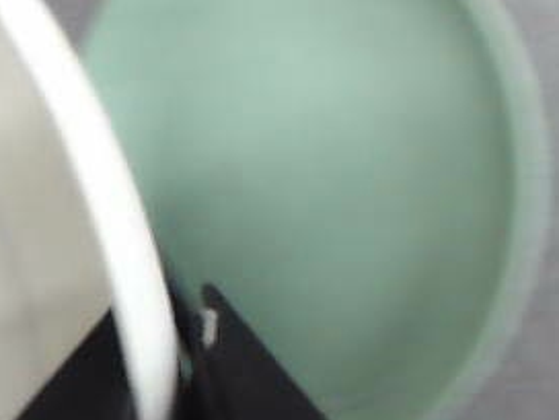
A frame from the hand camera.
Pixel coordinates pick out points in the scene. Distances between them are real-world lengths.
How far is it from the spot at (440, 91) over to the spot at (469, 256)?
54 millimetres.
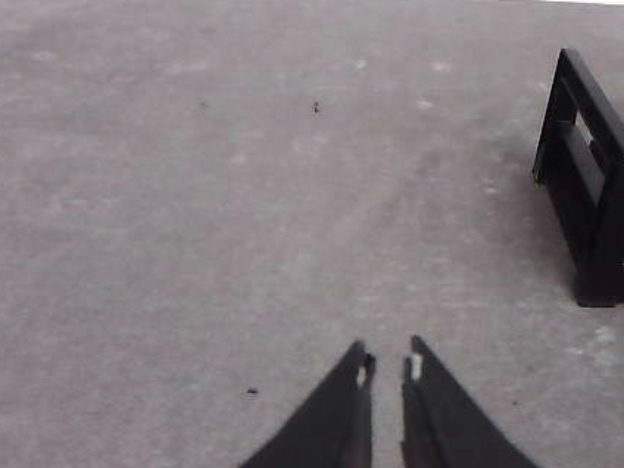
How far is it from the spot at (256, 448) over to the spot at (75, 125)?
273 millimetres.
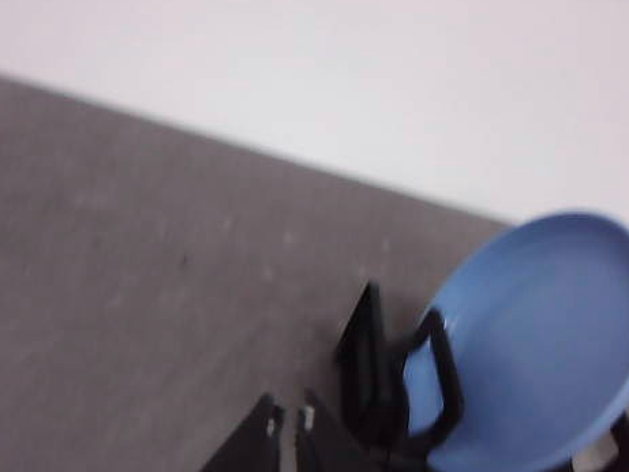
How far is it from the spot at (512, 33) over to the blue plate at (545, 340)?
419 millimetres.
